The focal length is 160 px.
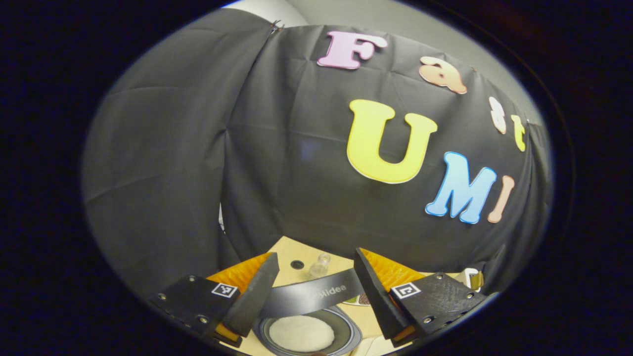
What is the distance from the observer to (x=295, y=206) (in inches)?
28.24

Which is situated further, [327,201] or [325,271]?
[327,201]

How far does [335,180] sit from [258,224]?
500 mm

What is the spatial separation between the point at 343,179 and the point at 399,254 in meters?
0.517

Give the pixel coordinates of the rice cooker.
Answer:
[306,316]

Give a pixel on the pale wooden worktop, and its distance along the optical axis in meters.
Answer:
(289, 257), 0.639 meters

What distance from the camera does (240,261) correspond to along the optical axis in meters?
0.944

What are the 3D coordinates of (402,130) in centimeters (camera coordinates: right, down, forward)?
(33.7, -23.6, 52.5)

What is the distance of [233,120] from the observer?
0.648 meters

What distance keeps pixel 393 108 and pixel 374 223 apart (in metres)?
0.553

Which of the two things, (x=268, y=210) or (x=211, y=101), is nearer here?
(x=211, y=101)

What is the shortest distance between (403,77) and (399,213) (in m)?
0.684

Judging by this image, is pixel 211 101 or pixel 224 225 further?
pixel 224 225

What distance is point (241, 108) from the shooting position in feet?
2.058

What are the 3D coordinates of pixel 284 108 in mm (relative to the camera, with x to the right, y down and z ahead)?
(-141, -375, 618)

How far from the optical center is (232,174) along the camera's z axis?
2.327 feet

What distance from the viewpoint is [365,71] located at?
501 mm

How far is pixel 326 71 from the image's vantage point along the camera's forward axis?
0.543 metres

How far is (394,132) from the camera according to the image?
1.757 feet
